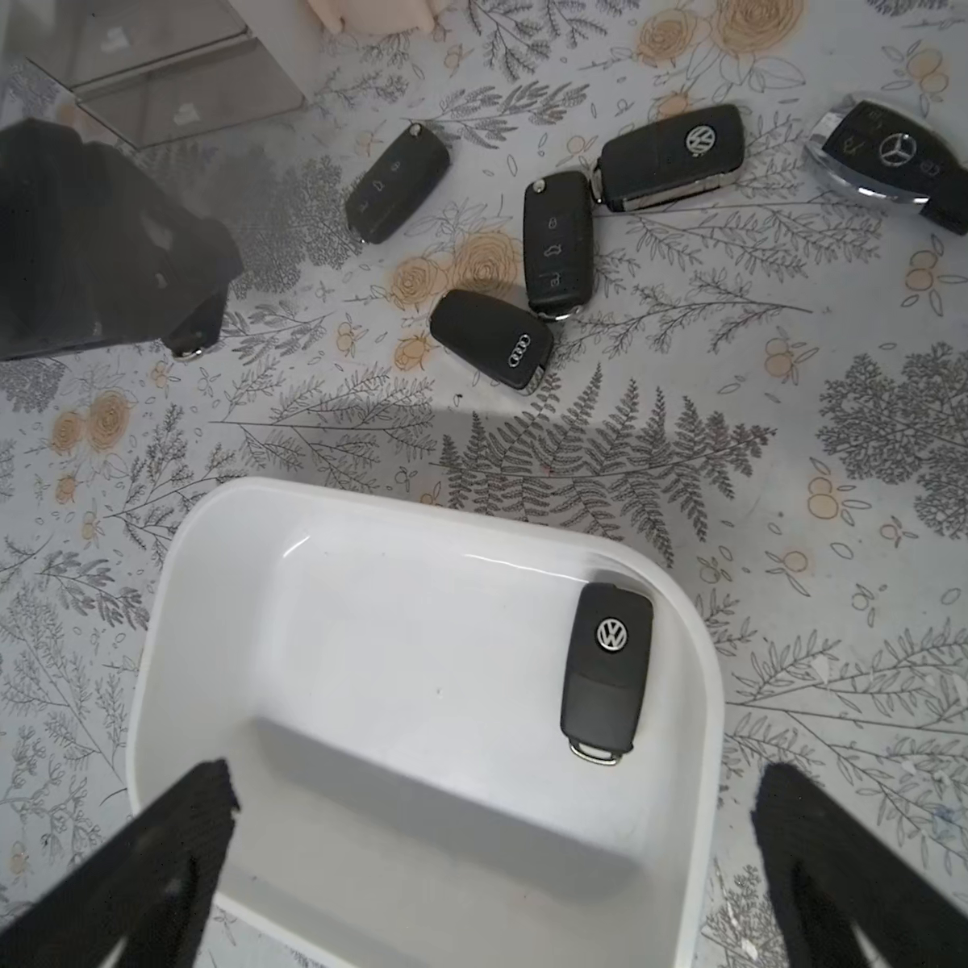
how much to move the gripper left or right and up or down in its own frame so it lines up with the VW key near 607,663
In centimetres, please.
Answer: right: 4.7 centimetres, down: 7.6 centimetres
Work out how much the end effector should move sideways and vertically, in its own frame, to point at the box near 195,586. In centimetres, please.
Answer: left: 14.7 centimetres, down: 7.2 centimetres
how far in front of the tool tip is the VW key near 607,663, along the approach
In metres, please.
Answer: 0.110 metres
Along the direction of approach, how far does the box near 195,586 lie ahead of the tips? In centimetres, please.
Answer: 15.3 centimetres
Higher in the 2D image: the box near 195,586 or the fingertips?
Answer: the box near 195,586
